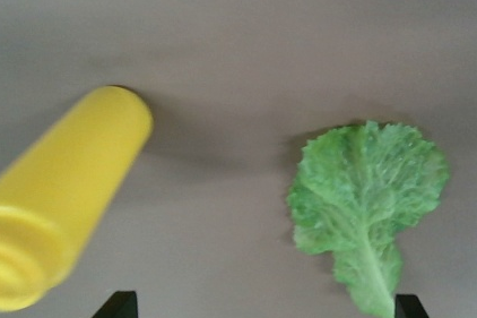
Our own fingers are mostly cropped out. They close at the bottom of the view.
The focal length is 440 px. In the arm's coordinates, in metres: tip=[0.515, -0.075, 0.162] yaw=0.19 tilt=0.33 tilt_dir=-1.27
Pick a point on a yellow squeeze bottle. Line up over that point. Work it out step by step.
Yellow squeeze bottle: pixel (18, 239)
Spot straight below the gripper: (271, 132)
Gap right in the picture ~ -0.094 m
Gap up in the picture ~ 0.022 m (measured parallel to the ground, though from here the point appears below the landing spot)
Picture right, in the arm's axes = (cos(yaw), sin(yaw)) = (cos(0.19), sin(0.19)) = (0.982, 0.189)
Picture up, in the arm's axes = (-sin(yaw), cos(yaw)) = (-0.189, 0.982)
Move = gap right * picture right + gap up * picture up = -0.094 * (0.982, 0.189) + 0.022 * (-0.189, 0.982) = (-0.096, 0.004) m
Goal = tip + move = (0.515, -0.075) + (-0.096, 0.004) = (0.419, -0.071) m
Distance to move = sqrt((-0.096)**2 + 0.004**2) = 0.096 m
Lined up already (within 0.02 m)? 0.096 >= 0.02, so no
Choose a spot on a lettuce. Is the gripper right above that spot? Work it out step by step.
Lettuce: pixel (370, 177)
Spot straight below the gripper: (271, 132)
Gap right in the picture ~ 0.067 m
Gap up in the picture ~ -0.027 m
Picture right, in the arm's axes = (cos(yaw), sin(yaw)) = (cos(0.19), sin(0.19)) = (0.982, 0.189)
Picture up, in the arm's axes = (-sin(yaw), cos(yaw)) = (-0.189, 0.982)
Move = gap right * picture right + gap up * picture up = 0.067 * (0.982, 0.189) + (-0.027) * (-0.189, 0.982) = (0.071, -0.014) m
Goal = tip + move = (0.515, -0.075) + (0.071, -0.014) = (0.586, -0.089) m
Distance to move = sqrt(0.071**2 + (-0.014)**2) = 0.072 m
Lined up (within 0.02 m)? 0.072 >= 0.02, so no
